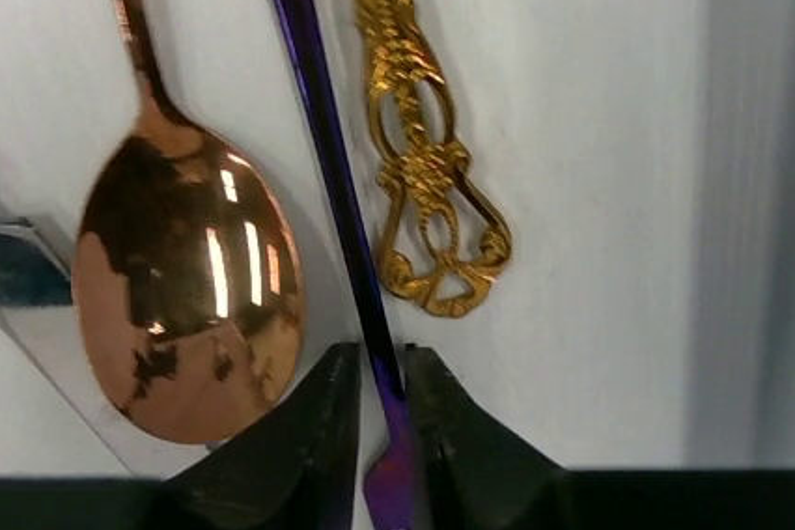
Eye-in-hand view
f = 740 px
In the camera's view, which way would the copper spoon @ (189,301) need to slide to line up with the gold filigree handle @ (404,94): right or left?
right
Scanning the picture right to left like Arabic text, which would you reach first, the copper spoon @ (189,301) or the gold filigree handle @ (404,94)?
the gold filigree handle
Trimming the picture strip by strip from its top, does the copper spoon @ (189,301) survive longer than the thin purple utensil @ (295,56)?
yes
